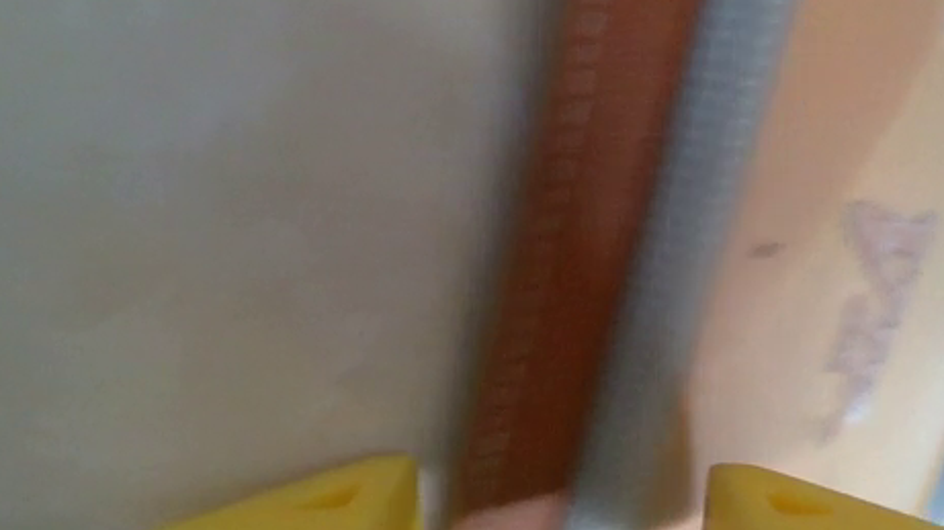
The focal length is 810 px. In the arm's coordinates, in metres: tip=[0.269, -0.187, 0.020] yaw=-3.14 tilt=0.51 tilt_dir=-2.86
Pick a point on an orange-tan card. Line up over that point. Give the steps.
Orange-tan card: at (879, 179)
Where the gripper would land: (545, 476)
Error right in the picture ≈ 0.038 m
Error up in the picture ≈ 0.036 m
Picture right, in the arm's axes = (cos(yaw), sin(yaw)) = (cos(-3.14), sin(-3.14)) = (-1.000, -0.002)
Picture up, in the arm's axes = (-sin(yaw), cos(yaw)) = (0.002, -1.000)
Move = error right × picture right + error up × picture up = 0.038 × (-1.000, -0.002) + 0.036 × (0.002, -1.000) = (-0.038, -0.036) m
New position = tip + move = (0.269, -0.187) + (-0.038, -0.036) = (0.231, -0.223) m
Distance to move = √((-0.038)² + (-0.036)²) = 0.052 m
Already lined up (within 0.02 m)? 0.052 ≥ 0.02, so no
